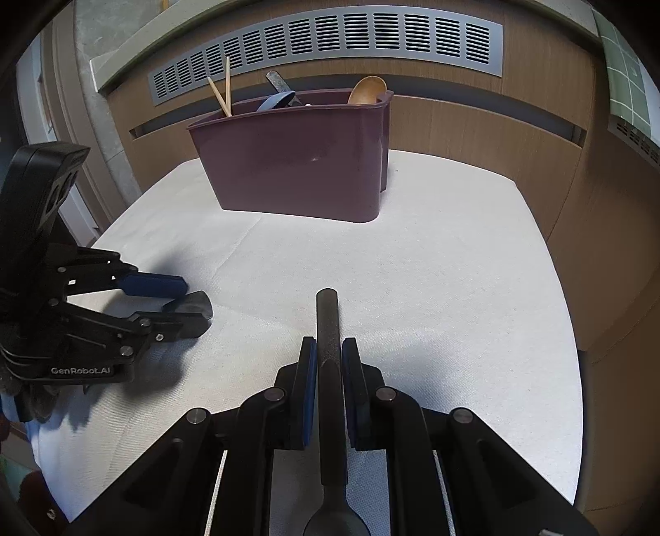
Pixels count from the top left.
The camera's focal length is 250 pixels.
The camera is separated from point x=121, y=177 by 18 inches.
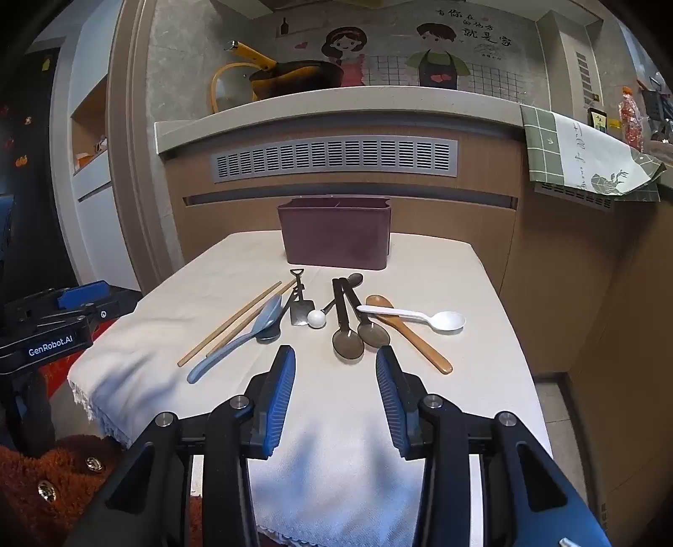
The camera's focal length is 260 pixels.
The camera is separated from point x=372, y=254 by 16 inches.
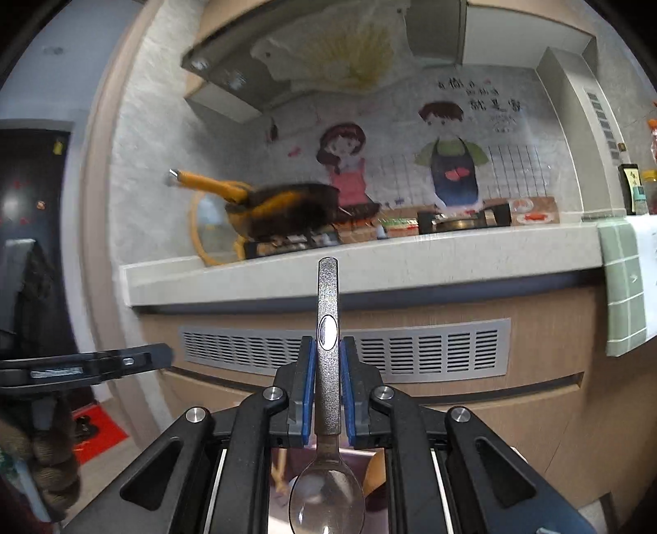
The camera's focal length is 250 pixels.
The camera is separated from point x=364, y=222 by 34 inches.
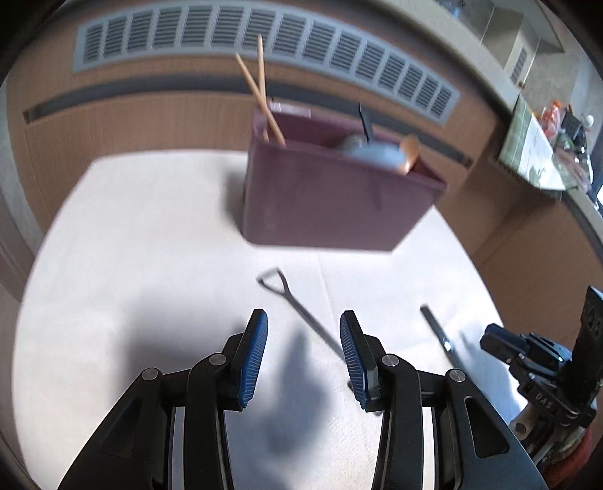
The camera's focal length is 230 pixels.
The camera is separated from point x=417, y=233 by 12 inches.
